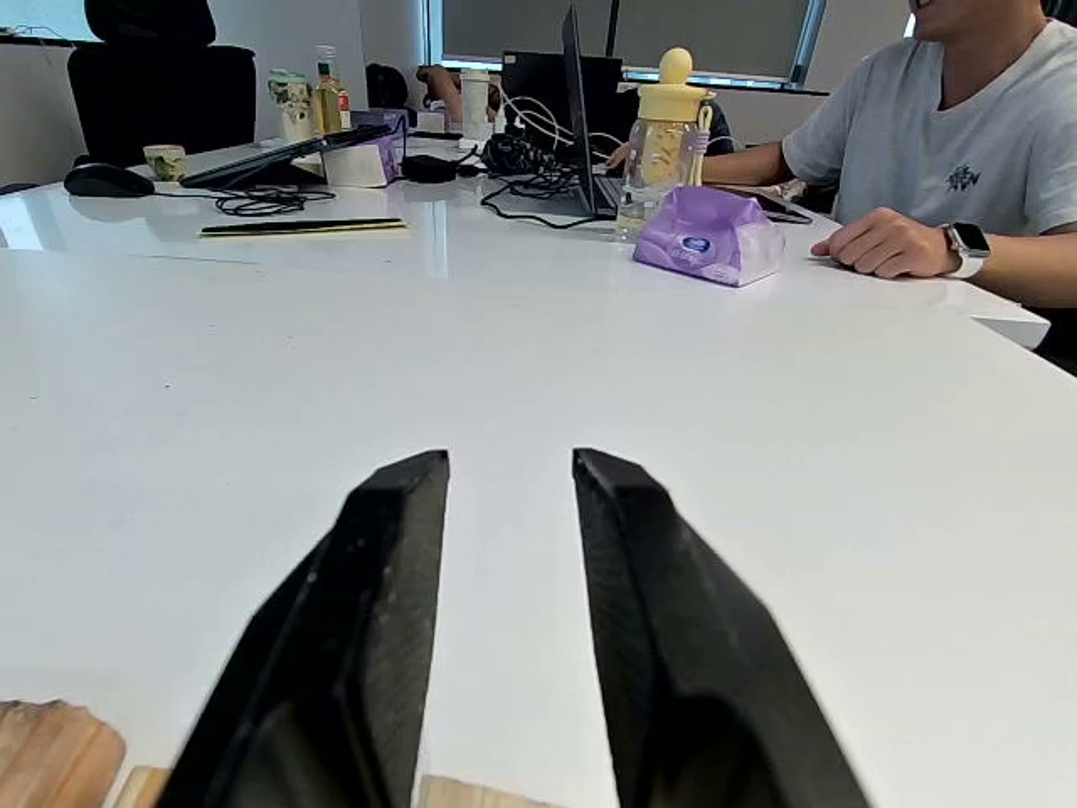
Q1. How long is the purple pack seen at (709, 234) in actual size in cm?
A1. roughly 13.7 cm

